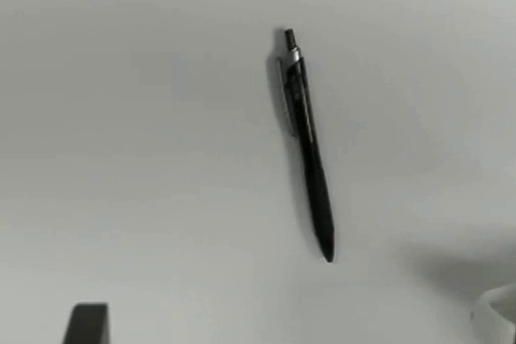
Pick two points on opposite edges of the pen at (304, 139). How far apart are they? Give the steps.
Physical size ≈ 14.1 cm
Endpoints: (284, 32), (328, 261)
Size in the image = sqrt((328 - 284)^2 + (261 - 32)^2) = 233 px
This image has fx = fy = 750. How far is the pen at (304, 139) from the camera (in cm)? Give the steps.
Distance from the camera = focal length * physical size / size in the image = 750 * 14.1 / 233 = 45.4 cm
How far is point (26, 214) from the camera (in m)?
0.495
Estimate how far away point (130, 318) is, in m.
0.511
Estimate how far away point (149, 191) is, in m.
0.475
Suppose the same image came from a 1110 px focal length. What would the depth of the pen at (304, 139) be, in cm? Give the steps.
Distance from the camera = focal length * physical size / size in the image = 1110 * 14.1 / 233 = 67.2 cm
